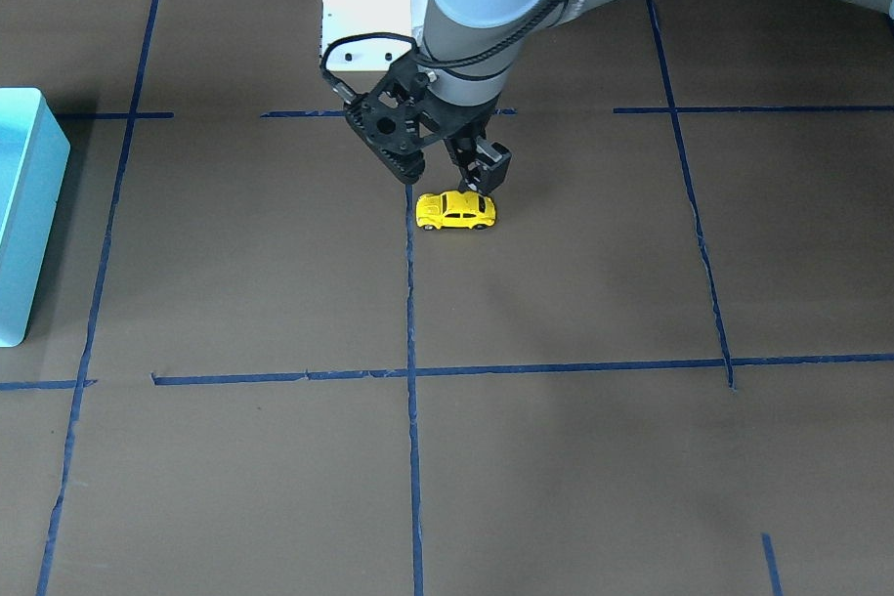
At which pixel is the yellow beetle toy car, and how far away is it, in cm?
(445, 209), 89.7 cm
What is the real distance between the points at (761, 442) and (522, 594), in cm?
34.1
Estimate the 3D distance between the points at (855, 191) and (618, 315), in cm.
41.2
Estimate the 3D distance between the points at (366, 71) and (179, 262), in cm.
39.6
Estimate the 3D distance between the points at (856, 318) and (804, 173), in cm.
22.6
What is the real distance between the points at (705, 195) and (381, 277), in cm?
47.5
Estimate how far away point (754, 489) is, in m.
0.792
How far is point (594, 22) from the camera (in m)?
1.082
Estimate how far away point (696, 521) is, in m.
0.776
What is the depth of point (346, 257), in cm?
89.2
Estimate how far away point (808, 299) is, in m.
0.897
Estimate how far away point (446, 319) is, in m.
0.863
